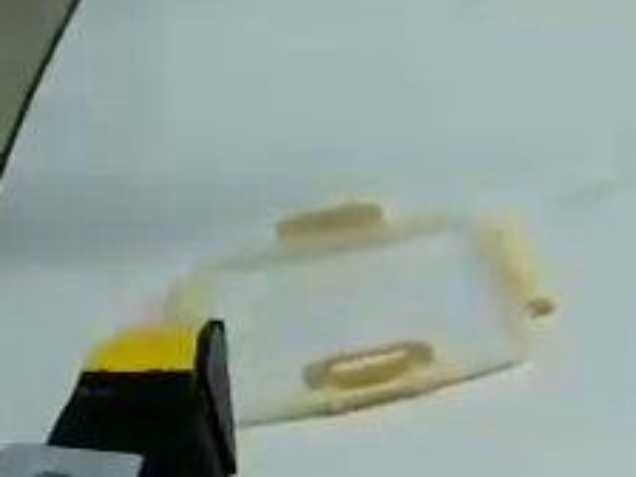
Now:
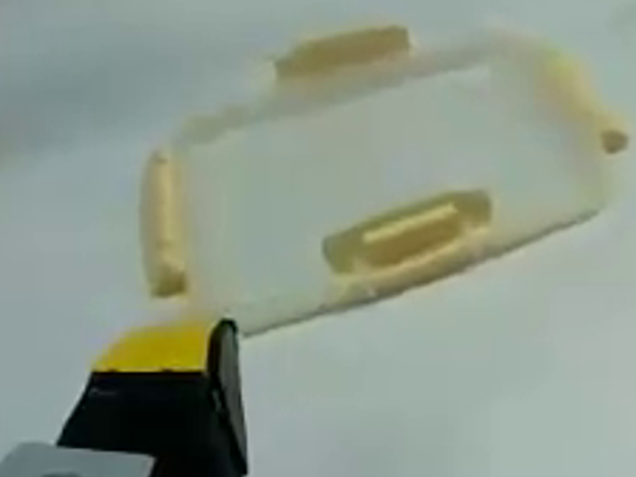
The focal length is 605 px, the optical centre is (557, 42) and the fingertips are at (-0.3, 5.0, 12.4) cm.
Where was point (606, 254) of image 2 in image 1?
[529, 397]
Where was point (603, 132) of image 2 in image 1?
[532, 300]
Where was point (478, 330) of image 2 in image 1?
[417, 444]
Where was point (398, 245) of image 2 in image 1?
[360, 376]
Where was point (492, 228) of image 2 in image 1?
[433, 370]
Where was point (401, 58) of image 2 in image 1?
[376, 228]
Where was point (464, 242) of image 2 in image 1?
[411, 379]
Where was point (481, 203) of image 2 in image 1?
[426, 351]
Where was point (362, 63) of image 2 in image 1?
[344, 230]
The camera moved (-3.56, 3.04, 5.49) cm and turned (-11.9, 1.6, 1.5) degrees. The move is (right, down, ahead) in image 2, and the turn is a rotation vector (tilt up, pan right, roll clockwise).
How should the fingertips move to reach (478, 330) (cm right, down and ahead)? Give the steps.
Same point in image 1: (417, 444)
Lens distortion: too large to triangulate
Depth ≈ 18.8 cm
Right of the camera ≈ -2.7 cm
Down from the camera ≈ 9.8 cm
From the fingertips = (right, down, depth) - fingertips = (-2.7, 9.8, 18.8) - (-0.3, 5.0, 12.4) = (-2.4, 4.8, 6.4) cm
Would the fingertips close on that exact spot? no
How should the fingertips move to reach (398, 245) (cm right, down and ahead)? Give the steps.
Same point in image 1: (360, 376)
Lens distortion: too large to triangulate
Depth ≈ 18.4 cm
Right of the camera ≈ -5.2 cm
Down from the camera ≈ 6.6 cm
From the fingertips = (right, down, depth) - fingertips = (-5.2, 6.6, 18.4) - (-0.3, 5.0, 12.4) = (-4.9, 1.6, 6.0) cm
Would the fingertips close on that exact spot? no
